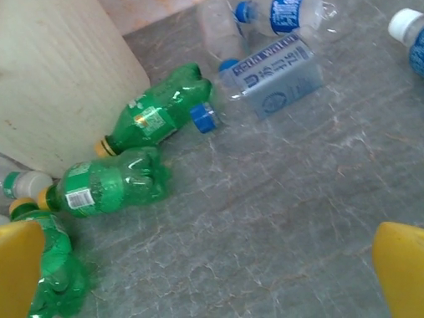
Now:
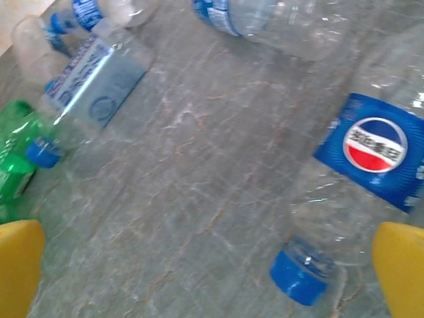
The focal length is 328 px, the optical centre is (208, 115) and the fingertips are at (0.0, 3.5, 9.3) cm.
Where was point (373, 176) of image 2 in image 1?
out of view
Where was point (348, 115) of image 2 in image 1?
out of view
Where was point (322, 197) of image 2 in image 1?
out of view
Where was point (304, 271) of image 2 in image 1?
out of view
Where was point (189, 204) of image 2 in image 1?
[341, 224]
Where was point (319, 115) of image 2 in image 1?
out of view
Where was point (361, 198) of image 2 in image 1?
out of view
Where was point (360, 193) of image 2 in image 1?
out of view
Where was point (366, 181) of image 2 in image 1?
out of view
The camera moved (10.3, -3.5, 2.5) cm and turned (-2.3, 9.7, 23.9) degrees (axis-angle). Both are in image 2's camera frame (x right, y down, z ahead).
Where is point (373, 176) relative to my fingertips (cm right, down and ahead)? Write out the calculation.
Same point in image 1: out of view, so can't triangulate
Depth by eye ≈ 15.3 cm
Right of the camera = (x − centre x) × depth / focal length = (373 − 208) × 15.3 / 328 = 7.7 cm
Down from the camera = (y − centre y) × depth / focal length = (176 − 115) × 15.3 / 328 = 2.8 cm
From the fingertips = (right, down, depth) − fingertips = (7.7, 2.8, 15.3) − (0.0, 3.5, 9.3) = (7.7, -0.7, 6.0) cm
Between the fingers? no
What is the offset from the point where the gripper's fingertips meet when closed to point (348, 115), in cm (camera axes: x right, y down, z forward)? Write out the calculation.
Same point in image 1: out of view, so can't triangulate
Depth by eye ≈ 17.1 cm
Right of the camera = (x − centre x) × depth / focal length = (348 − 208) × 17.1 / 328 = 7.3 cm
Down from the camera = (y − centre y) × depth / focal length = (115 − 115) × 17.1 / 328 = 0.0 cm
From the fingertips = (right, down, depth) − fingertips = (7.3, 0.0, 17.1) − (0.0, 3.5, 9.3) = (7.3, -3.5, 7.8) cm
Between the fingers? no
